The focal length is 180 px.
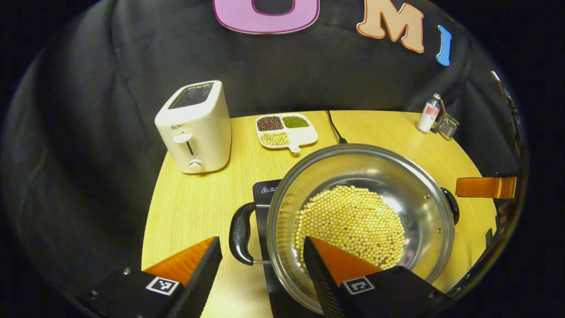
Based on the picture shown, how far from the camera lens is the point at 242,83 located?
17.14 inches

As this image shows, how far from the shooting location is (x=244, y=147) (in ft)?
1.367

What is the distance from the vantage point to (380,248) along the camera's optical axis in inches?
7.53

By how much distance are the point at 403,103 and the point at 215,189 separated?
30.84 inches

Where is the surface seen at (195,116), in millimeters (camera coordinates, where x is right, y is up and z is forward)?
(-140, 81, 256)

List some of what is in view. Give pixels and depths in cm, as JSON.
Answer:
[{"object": "pot", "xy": [361, 224], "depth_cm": 22.1}]

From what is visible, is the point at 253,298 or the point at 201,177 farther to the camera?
the point at 201,177

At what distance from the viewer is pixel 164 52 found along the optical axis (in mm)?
300

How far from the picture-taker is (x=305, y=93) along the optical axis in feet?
1.637

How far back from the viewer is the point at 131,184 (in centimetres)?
39.0

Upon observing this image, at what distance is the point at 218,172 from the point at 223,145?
67 mm

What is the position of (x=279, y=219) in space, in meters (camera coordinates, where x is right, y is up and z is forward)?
(-0.002, -0.071, 0.175)

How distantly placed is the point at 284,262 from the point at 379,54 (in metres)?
0.646

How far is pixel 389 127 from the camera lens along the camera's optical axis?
534 millimetres

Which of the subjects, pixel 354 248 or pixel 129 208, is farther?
pixel 129 208

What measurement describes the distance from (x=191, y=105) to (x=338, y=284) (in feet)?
1.105

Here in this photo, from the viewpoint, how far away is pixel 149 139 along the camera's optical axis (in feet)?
1.475

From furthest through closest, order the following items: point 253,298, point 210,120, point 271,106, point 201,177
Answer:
point 271,106
point 201,177
point 210,120
point 253,298
